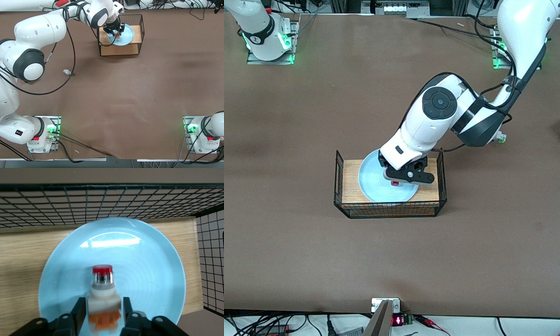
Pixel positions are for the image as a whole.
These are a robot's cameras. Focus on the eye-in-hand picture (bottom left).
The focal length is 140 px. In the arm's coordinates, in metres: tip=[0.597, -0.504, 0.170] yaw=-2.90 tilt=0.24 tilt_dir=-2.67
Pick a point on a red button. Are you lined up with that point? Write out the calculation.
Red button: at (102, 288)
Spot straight below the gripper: (104, 304)
Offset right in the image ≈ -0.003 m
Offset up in the image ≈ 0.020 m
Image right, in the arm's axes = (cos(yaw), sin(yaw)) = (cos(-2.90), sin(-2.90)) = (-0.971, -0.239)
Image up, in the arm's axes = (-sin(yaw), cos(yaw)) = (0.239, -0.971)
Move = offset right * image right + offset up * image up = -0.003 * (-0.971, -0.239) + 0.020 * (0.239, -0.971) = (0.008, -0.019) m
Goal = tip + move = (0.597, -0.504) + (0.008, -0.019) = (0.605, -0.523) m
Length of the move = sqrt(0.008^2 + (-0.019)^2) = 0.021 m
Lined up (within 0.02 m)? 0.021 >= 0.02, so no
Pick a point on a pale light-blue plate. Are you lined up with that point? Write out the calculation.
Pale light-blue plate: at (147, 262)
Spot straight below the gripper: (104, 304)
Offset right in the image ≈ 0.078 m
Offset up in the image ≈ 0.044 m
Image right, in the arm's axes = (cos(yaw), sin(yaw)) = (cos(-2.90), sin(-2.90)) = (-0.971, -0.239)
Image up, in the arm's axes = (-sin(yaw), cos(yaw)) = (0.239, -0.971)
Move = offset right * image right + offset up * image up = 0.078 * (-0.971, -0.239) + 0.044 * (0.239, -0.971) = (-0.065, -0.061) m
Goal = tip + move = (0.597, -0.504) + (-0.065, -0.061) = (0.532, -0.565) m
Length of the move = sqrt((-0.065)^2 + (-0.061)^2) = 0.089 m
Lined up (within 0.02 m)? 0.089 >= 0.02, so no
